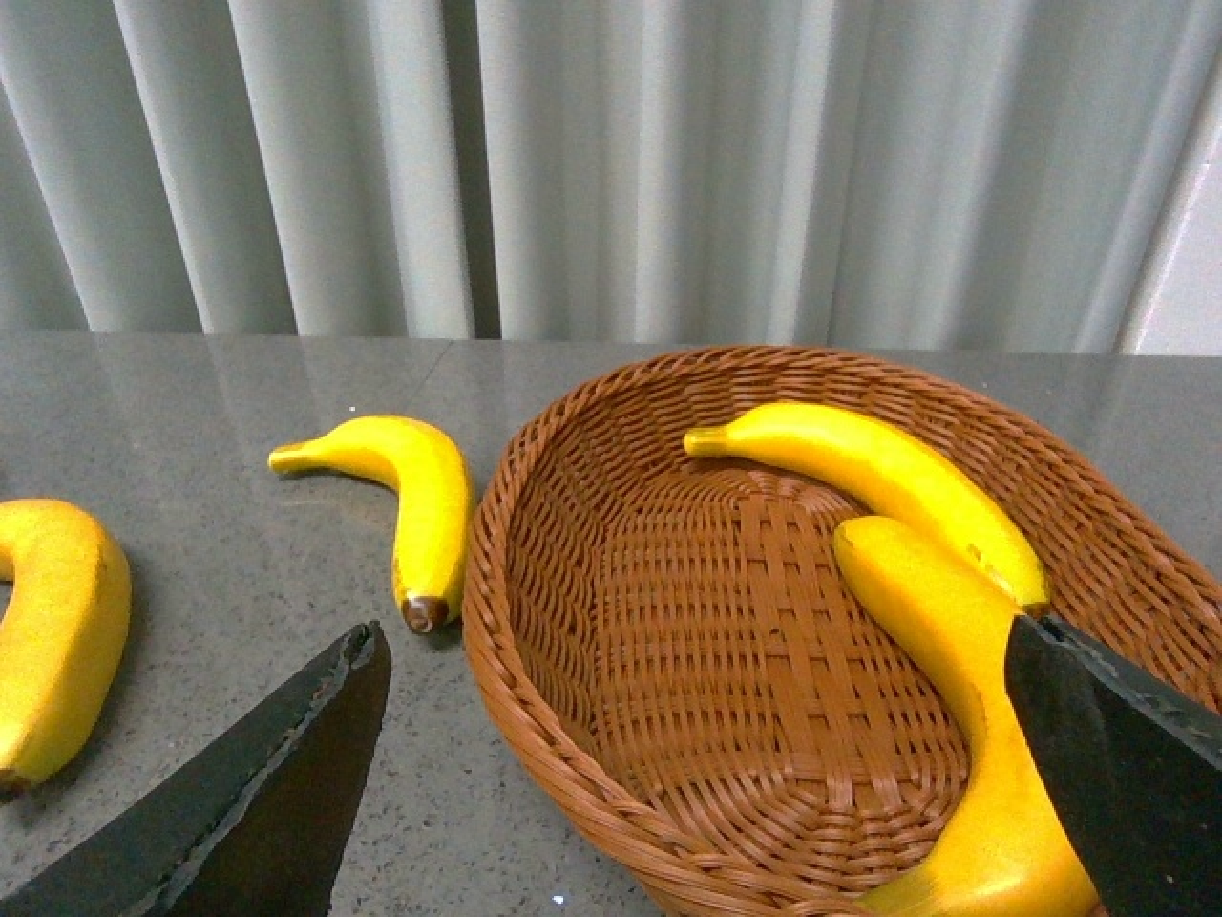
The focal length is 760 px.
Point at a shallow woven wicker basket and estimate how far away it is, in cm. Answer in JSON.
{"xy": [680, 669], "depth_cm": 29.7}
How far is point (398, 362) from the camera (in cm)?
59.9
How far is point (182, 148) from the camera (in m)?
0.586
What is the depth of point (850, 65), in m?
0.549
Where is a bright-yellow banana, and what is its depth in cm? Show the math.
Pixel: (850, 449)
Endpoints: (740, 416), (1034, 550)
Apparent span = sqrt((1034 - 740)^2 + (550 - 416)^2) = 323 px
Physical span ≈ 15.8 cm
Depth = focal length * physical span / apparent span = 760 * 15.8 / 323 = 37.2 cm
